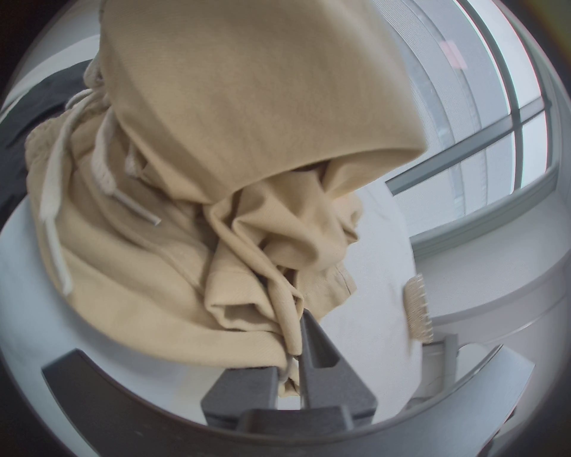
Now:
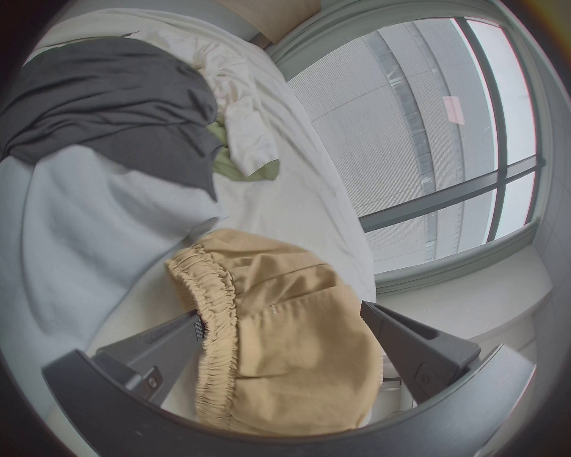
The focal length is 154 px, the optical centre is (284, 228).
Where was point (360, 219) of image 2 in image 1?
[385, 183]
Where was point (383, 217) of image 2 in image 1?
[408, 177]
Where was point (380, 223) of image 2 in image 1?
[407, 183]
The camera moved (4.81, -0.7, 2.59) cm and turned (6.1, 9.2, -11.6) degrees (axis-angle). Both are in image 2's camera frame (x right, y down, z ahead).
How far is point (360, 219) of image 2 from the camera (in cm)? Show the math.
In image 1: (385, 183)
Lens distortion: too large to triangulate
Estimated depth ≈ 141.0 cm
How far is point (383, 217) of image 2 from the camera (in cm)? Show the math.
In image 1: (408, 177)
Lens distortion: too large to triangulate
Estimated depth ≈ 125.4 cm
